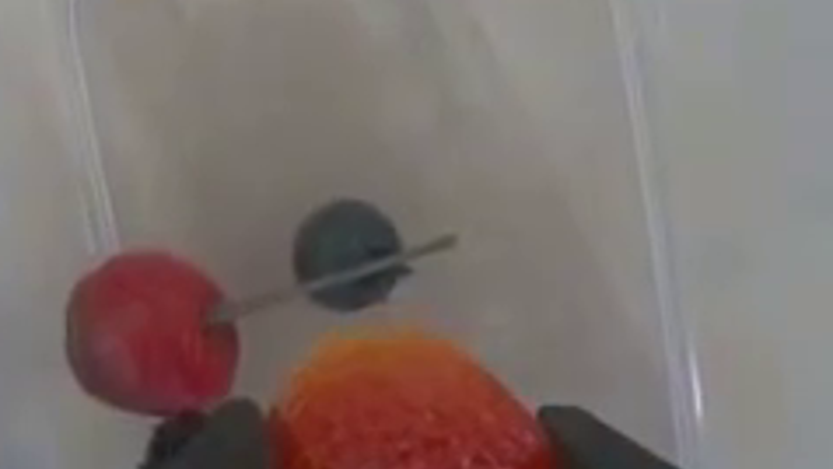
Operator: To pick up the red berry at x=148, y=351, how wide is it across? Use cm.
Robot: 2.3 centimetres.
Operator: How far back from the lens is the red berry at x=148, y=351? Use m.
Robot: 0.150 metres.
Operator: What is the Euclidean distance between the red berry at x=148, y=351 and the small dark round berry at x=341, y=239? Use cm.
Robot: 3.1 centimetres.
